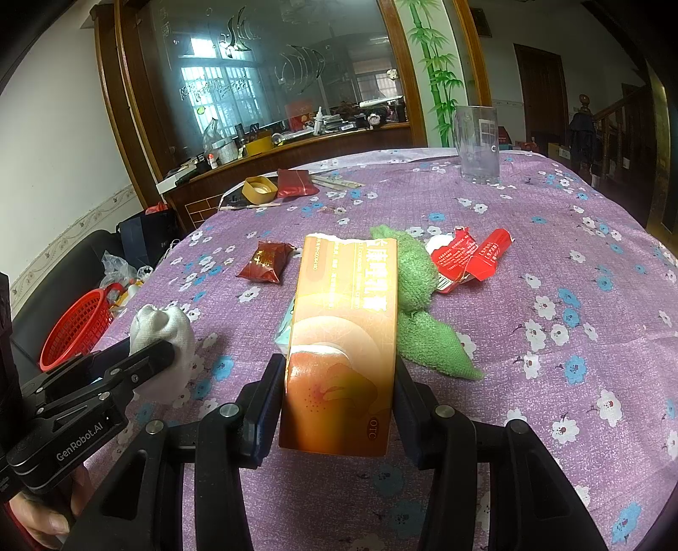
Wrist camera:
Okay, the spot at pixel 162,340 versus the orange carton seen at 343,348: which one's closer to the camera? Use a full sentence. Of the spot at pixel 162,340 and the orange carton seen at 343,348, the lower depth value goes to the orange carton seen at 343,348.
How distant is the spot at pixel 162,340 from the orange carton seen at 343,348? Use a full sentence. The direct distance between the orange carton seen at 343,348 and the spot at pixel 162,340 works out to 12.6cm.
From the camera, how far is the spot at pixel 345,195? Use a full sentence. From where the picture was taken, the spot at pixel 345,195 is about 45.1cm away.
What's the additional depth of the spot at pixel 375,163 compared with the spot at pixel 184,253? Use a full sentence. The offset in depth of the spot at pixel 375,163 relative to the spot at pixel 184,253 is 18.5cm.
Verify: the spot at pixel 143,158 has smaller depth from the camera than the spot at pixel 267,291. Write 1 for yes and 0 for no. 0
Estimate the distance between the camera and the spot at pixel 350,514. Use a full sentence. The picture puts the spot at pixel 350,514 at a depth of 9.8cm.
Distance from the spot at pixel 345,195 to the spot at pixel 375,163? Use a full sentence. The spot at pixel 345,195 lies at a distance from the spot at pixel 375,163 of about 23.4cm.
